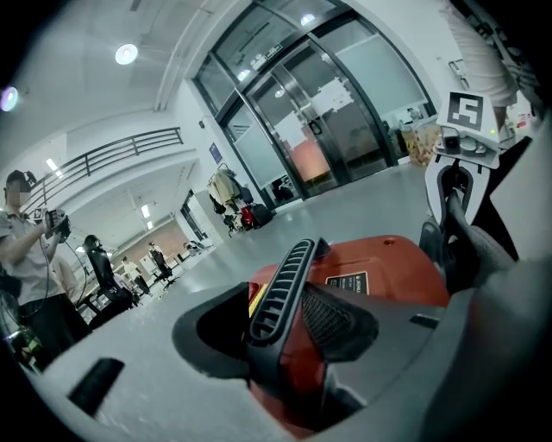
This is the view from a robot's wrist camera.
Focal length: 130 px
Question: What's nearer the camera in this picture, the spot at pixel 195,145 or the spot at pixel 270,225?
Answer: the spot at pixel 270,225

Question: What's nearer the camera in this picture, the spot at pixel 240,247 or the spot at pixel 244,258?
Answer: the spot at pixel 244,258

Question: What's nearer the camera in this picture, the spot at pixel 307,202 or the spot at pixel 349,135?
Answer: the spot at pixel 349,135

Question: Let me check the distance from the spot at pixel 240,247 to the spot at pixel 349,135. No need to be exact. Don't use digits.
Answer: two hundred fifty centimetres

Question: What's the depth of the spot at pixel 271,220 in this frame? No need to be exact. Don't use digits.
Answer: two hundred sixty-seven centimetres

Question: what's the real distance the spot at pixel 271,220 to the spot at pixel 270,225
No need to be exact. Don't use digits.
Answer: thirty-five centimetres

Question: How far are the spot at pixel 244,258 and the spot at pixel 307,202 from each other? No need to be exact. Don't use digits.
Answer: one hundred fifty-one centimetres

